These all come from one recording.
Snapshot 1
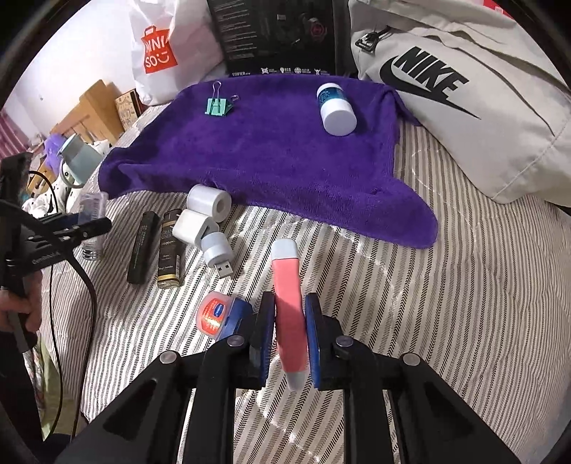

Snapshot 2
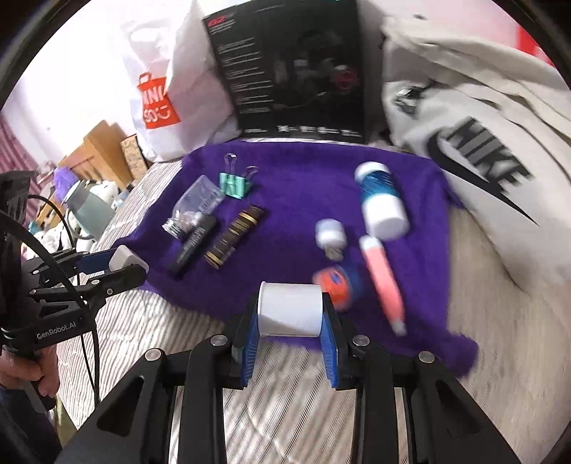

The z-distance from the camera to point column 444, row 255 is 0.144 m.
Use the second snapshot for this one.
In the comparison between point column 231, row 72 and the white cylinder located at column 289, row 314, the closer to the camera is the white cylinder located at column 289, row 314.
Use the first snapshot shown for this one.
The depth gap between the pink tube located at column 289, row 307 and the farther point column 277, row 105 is 0.150 m.
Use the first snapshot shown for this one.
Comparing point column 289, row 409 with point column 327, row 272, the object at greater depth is point column 327, row 272.
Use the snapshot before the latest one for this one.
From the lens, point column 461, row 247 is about 0.152 m away.
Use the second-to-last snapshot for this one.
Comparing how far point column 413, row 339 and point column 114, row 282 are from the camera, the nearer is point column 413, row 339.
